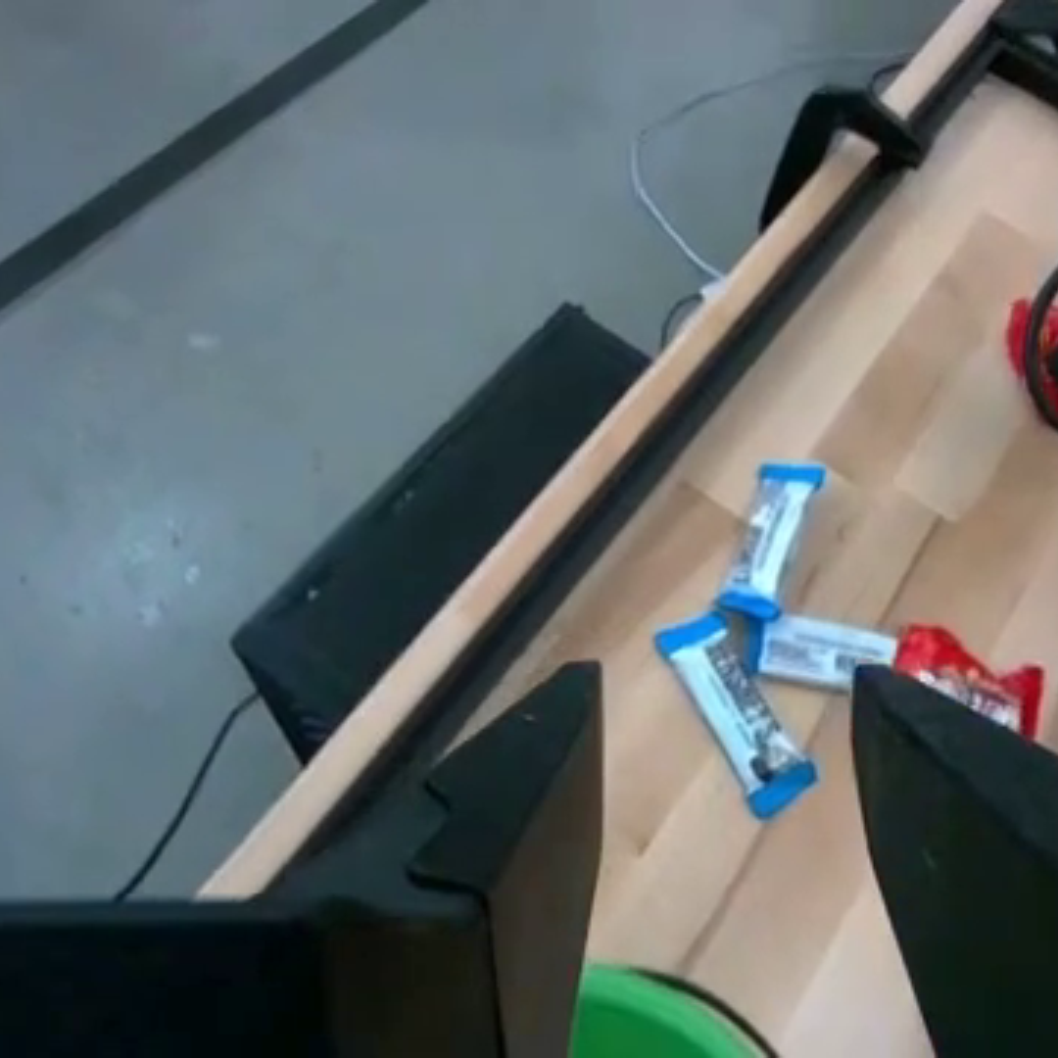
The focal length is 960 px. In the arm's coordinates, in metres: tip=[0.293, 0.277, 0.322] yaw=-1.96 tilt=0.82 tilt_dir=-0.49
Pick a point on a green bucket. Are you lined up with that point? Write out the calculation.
Green bucket: at (642, 1018)
Going straight down, the gripper lands at: (598, 930)
Offset right in the picture ~ 0.007 m
Offset up in the picture ~ -0.033 m
Picture right, in the arm's axes = (cos(yaw), sin(yaw)) = (cos(-1.96), sin(-1.96)) = (-0.379, -0.925)
Picture up, in the arm's axes = (-sin(yaw), cos(yaw)) = (0.925, -0.379)
Move = offset right * picture right + offset up * picture up = 0.007 * (-0.379, -0.925) + (-0.033) * (0.925, -0.379) = (-0.033, 0.006) m
New position = tip + move = (0.293, 0.277) + (-0.033, 0.006) = (0.260, 0.283) m
Length of the move = sqrt((-0.033)**2 + 0.006**2) = 0.034 m
Lined up (within 0.02 m)? 0.034 >= 0.02, so no
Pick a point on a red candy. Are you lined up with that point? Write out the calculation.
Red candy: at (941, 650)
Going straight down, the gripper lands at: (598, 930)
Offset right in the picture ~ 0.161 m
Offset up in the picture ~ 0.122 m
Picture right, in the arm's axes = (cos(yaw), sin(yaw)) = (cos(-1.96), sin(-1.96)) = (-0.379, -0.925)
Picture up, in the arm's axes = (-sin(yaw), cos(yaw)) = (0.925, -0.379)
Move = offset right * picture right + offset up * picture up = 0.161 * (-0.379, -0.925) + 0.122 * (0.925, -0.379) = (0.052, -0.195) m
New position = tip + move = (0.293, 0.277) + (0.052, -0.195) = (0.345, 0.082) m
Length of the move = sqrt(0.052**2 + (-0.195)**2) = 0.202 m
Lined up (within 0.02 m)? 0.202 >= 0.02, so no
